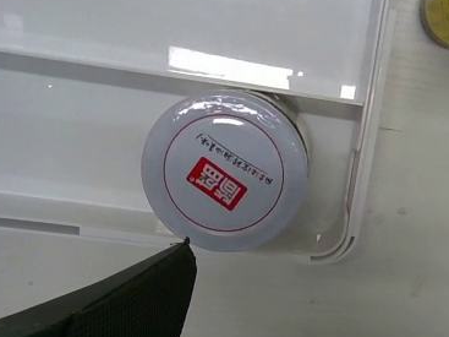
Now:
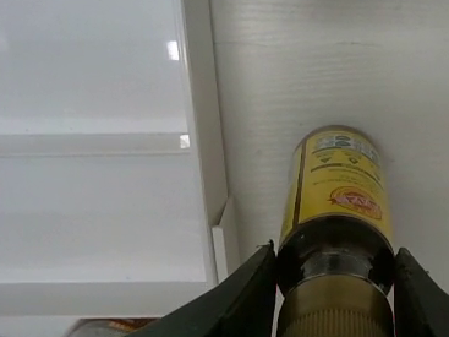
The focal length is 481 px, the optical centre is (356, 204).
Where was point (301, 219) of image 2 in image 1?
moved
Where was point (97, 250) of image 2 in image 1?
[241, 47]
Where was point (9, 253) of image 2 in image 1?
[154, 34]
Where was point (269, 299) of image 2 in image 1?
on the gripper
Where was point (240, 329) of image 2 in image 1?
on the gripper
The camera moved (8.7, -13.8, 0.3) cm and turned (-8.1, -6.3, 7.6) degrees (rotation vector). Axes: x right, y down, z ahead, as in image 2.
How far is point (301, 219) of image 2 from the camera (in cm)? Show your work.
In image 1: it moved, so can't triangulate
Depth ≈ 14.5 cm
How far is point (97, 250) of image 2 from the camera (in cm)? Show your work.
In image 1: (241, 47)
Lens distortion: small
Corrected for the turn = (241, 47) rotated by (8.1, 6.3, -7.6) degrees = (266, -14)
Shift in y = -14 - 250 = -264 px
Pixels from centre = -14 - 204 = -218 px
Depth = (focal length × move down - pixels from centre × move ahead) / shift = (481 × (-13.8) - (-218) × 0.3) / (-264) = (-6637.8 - (-65.4)) / (-264) = -6572.4 / (-264) = 24.9 cm
